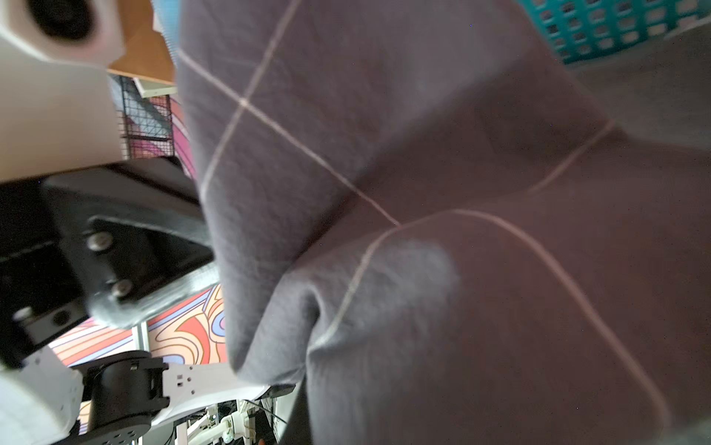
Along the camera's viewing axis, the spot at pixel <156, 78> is 0.406 m out.
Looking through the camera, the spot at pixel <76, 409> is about 0.299 m away.
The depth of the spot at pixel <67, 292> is 0.116 m.
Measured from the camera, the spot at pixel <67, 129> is 0.107 m away.
